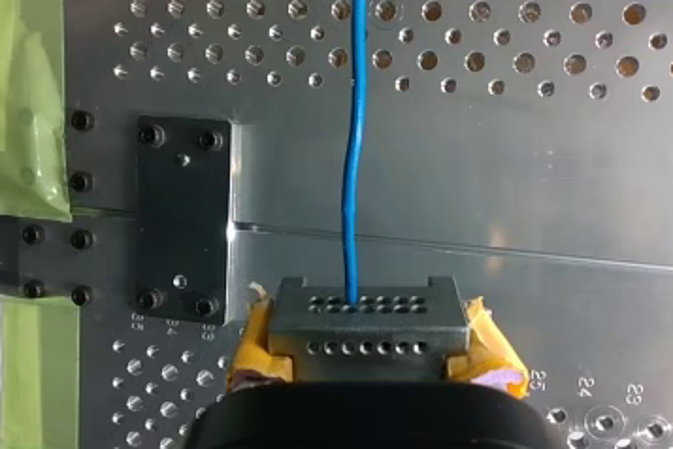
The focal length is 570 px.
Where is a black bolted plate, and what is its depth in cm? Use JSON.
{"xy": [181, 216], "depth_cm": 27.7}
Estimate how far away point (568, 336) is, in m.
0.25
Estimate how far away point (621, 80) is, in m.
0.23
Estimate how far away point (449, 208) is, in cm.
25.1
